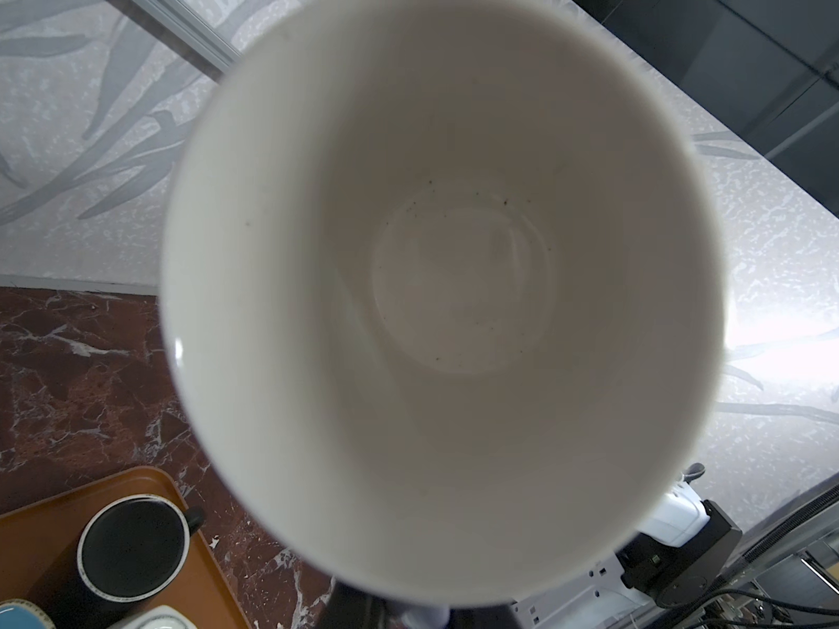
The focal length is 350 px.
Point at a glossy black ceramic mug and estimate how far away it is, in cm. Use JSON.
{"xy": [133, 546], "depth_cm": 29.3}
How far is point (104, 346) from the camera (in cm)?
49.2
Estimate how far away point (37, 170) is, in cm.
42.2
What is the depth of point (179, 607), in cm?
36.6
